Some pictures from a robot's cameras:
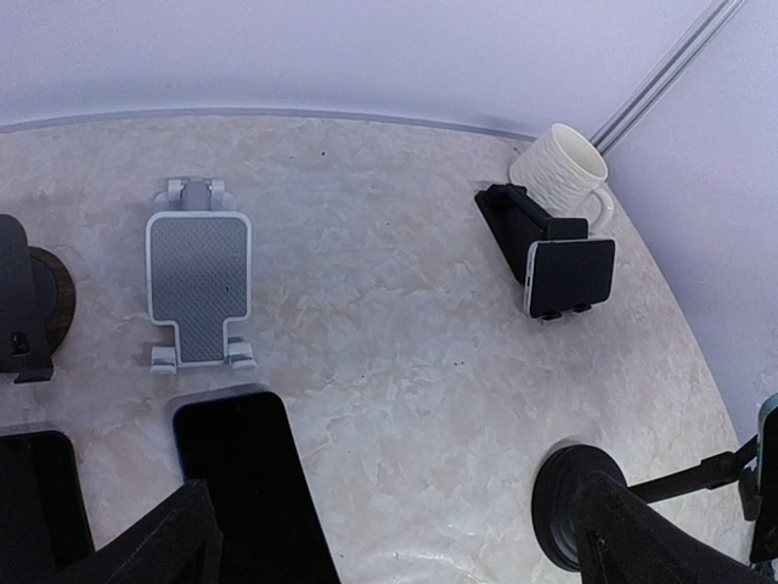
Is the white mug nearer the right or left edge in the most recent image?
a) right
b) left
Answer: a
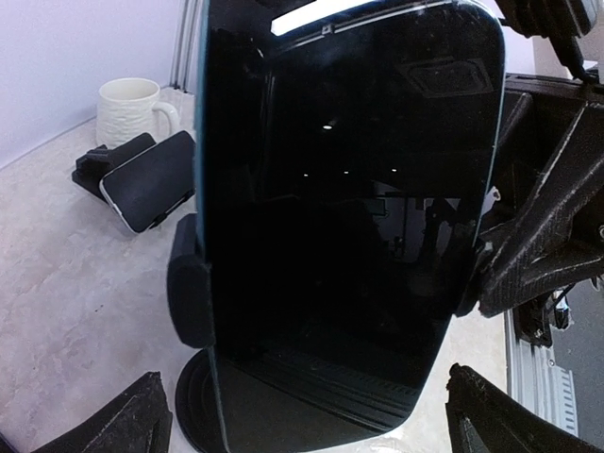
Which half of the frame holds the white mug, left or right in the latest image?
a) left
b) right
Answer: a
